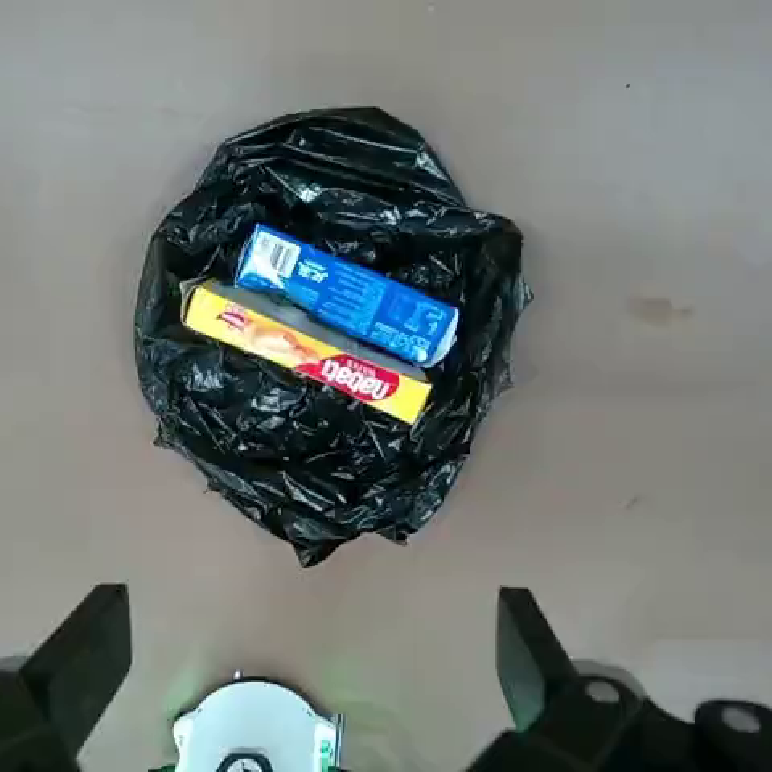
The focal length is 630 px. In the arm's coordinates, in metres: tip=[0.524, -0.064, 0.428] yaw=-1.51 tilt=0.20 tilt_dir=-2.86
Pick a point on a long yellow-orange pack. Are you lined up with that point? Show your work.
Long yellow-orange pack: at (307, 356)
Spot straight below the gripper: (326, 312)
Offset right in the picture ≈ -0.014 m
Offset up in the picture ≈ -0.028 m
Picture right, in the arm's axes = (cos(yaw), sin(yaw)) = (cos(-1.51), sin(-1.51)) = (0.061, -0.998)
Picture up, in the arm's axes = (-sin(yaw), cos(yaw)) = (0.998, 0.061)
Move = offset right * picture right + offset up * picture up = -0.014 * (0.061, -0.998) + (-0.028) * (0.998, 0.061) = (-0.029, 0.012) m
New position = tip + move = (0.524, -0.064) + (-0.029, 0.012) = (0.495, -0.052) m
Length of the move = sqrt((-0.029)^2 + 0.012^2) = 0.031 m
Lined up (within 0.02 m)? 0.031 >= 0.02, so no
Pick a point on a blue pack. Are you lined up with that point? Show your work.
Blue pack: at (344, 295)
Spot straight below the gripper: (326, 312)
Offset right in the picture ≈ 0.015 m
Offset up in the picture ≈ 0.013 m
Picture right, in the arm's axes = (cos(yaw), sin(yaw)) = (cos(-1.51), sin(-1.51)) = (0.061, -0.998)
Picture up, in the arm's axes = (-sin(yaw), cos(yaw)) = (0.998, 0.061)
Move = offset right * picture right + offset up * picture up = 0.015 * (0.061, -0.998) + 0.013 * (0.998, 0.061) = (0.014, -0.014) m
New position = tip + move = (0.524, -0.064) + (0.014, -0.014) = (0.538, -0.078) m
Length of the move = sqrt(0.014^2 + (-0.014)^2) = 0.01980 m
Lined up (within 0.02 m)? 0.01980 < 0.02, so yes
